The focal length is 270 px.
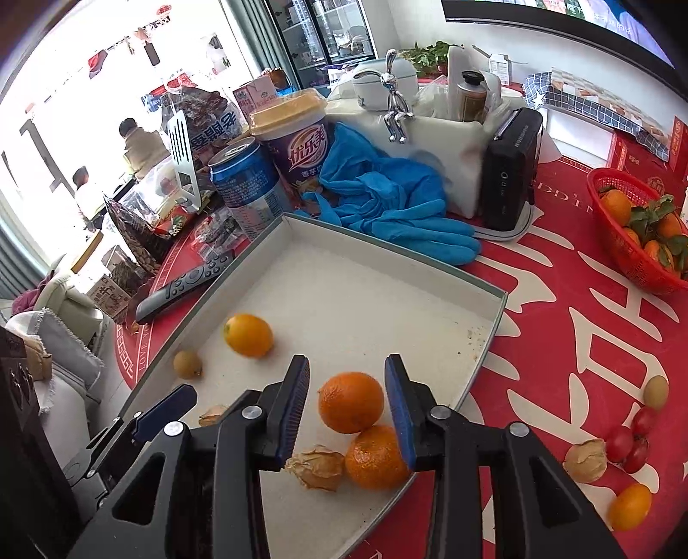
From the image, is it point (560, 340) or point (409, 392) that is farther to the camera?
point (560, 340)

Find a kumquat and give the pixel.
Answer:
(630, 506)

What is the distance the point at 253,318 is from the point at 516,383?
18.9cm

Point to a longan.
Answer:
(656, 391)

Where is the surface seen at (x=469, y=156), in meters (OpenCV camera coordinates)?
(0.098, -0.110, 0.175)

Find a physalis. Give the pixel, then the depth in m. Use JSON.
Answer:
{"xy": [316, 467], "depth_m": 0.119}

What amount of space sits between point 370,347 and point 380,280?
57mm

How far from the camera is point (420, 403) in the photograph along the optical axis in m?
0.082

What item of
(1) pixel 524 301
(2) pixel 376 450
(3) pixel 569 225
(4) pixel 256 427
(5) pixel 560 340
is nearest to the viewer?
(4) pixel 256 427

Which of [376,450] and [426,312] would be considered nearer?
[376,450]

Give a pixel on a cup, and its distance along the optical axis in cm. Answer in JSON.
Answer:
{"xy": [297, 142], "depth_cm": 21.8}

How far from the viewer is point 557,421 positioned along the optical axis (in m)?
0.115

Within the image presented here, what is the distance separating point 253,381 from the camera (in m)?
0.186

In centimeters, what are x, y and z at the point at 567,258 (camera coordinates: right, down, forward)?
(20.0, -3.2, 17.7)

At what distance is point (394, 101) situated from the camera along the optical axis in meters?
0.174

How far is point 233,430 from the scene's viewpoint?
0.065 meters

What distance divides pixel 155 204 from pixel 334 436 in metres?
0.481

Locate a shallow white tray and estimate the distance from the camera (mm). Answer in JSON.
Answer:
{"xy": [353, 301], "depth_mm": 207}

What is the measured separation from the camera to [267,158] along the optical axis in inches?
8.80

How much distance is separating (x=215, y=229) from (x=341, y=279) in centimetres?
19.5

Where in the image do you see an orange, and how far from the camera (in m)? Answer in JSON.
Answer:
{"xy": [351, 402], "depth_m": 0.122}

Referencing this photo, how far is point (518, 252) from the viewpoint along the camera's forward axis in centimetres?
19.7

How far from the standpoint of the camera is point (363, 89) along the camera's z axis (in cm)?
18.3
